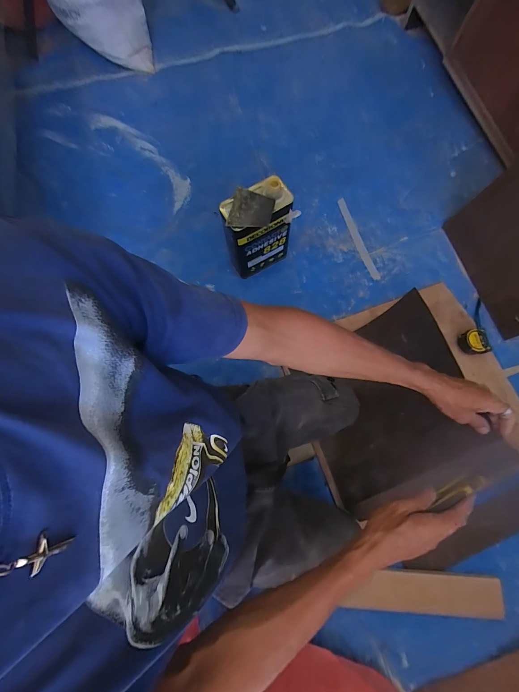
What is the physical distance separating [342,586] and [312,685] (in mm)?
383

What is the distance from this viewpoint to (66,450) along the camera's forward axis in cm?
16.7

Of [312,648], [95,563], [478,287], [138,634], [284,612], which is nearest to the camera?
[95,563]

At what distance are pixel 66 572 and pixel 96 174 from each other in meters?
1.27

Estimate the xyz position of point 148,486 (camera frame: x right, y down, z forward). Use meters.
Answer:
(-0.083, 0.105, 0.222)

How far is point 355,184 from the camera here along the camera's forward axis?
3.267 feet

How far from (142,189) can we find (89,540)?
1.12 meters

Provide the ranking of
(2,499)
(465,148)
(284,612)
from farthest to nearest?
(465,148)
(284,612)
(2,499)

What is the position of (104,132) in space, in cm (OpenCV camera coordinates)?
(-55.9, -76.7, 106.6)

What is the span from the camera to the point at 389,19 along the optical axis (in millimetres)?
1325

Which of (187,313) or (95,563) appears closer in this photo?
(95,563)

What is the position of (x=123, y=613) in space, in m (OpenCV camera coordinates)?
(-0.101, 0.198, 0.219)

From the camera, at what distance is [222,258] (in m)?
0.93

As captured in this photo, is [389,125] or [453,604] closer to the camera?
[453,604]

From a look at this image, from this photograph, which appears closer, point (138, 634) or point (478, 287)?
point (138, 634)

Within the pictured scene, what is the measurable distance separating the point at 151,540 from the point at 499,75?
153.7cm

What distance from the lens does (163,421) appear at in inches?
9.92

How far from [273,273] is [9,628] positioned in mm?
849

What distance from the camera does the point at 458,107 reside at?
1127 millimetres

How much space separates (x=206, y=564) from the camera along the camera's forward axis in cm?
31.1

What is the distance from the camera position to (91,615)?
19.5 centimetres

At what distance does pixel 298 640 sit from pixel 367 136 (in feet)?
4.53

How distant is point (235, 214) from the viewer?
670 mm
